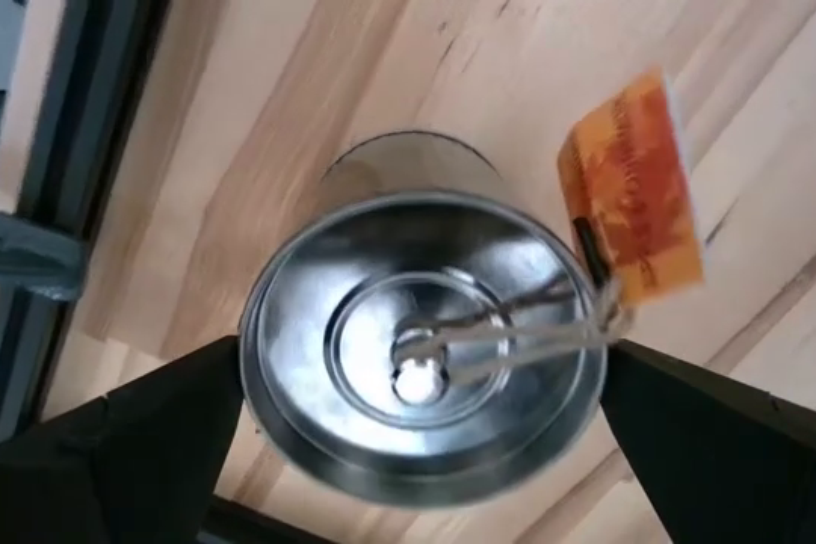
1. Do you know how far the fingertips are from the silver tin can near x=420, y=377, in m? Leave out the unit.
0.025
